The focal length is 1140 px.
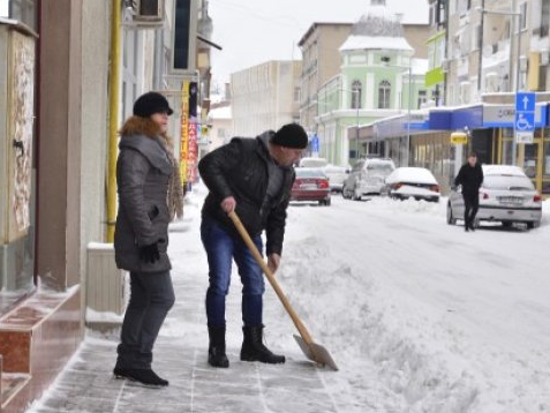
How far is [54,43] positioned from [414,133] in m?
54.7

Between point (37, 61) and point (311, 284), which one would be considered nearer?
point (37, 61)

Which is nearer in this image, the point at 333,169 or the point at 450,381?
the point at 450,381

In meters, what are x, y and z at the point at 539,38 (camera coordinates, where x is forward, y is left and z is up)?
(49.68, -11.30, 7.19)

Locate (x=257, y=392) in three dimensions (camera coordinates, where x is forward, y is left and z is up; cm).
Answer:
(672, 10, -110)

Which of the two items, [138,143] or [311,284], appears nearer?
[138,143]

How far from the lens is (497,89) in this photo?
57.3 metres

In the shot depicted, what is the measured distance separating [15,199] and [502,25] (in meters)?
57.1

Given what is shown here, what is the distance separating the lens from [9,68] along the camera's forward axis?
3419mm

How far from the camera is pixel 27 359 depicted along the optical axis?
5752 millimetres

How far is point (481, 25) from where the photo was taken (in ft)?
194

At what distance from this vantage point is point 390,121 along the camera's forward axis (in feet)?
216

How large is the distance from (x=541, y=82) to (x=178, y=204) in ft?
149

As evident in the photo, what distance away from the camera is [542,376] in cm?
728

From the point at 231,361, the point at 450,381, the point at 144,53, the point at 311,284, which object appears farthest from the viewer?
the point at 144,53

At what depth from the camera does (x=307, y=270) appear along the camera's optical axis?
12857 mm

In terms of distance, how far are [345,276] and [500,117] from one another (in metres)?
30.8

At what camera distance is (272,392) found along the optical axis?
6732mm

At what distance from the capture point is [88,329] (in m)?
8.38

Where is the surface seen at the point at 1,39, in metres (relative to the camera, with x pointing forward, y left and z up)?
(3.43, 0.83, 0.50)

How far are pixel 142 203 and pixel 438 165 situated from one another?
169ft

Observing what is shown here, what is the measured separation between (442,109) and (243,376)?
143ft

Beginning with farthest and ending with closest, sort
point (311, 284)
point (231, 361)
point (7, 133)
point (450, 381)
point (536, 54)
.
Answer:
point (536, 54)
point (311, 284)
point (231, 361)
point (450, 381)
point (7, 133)
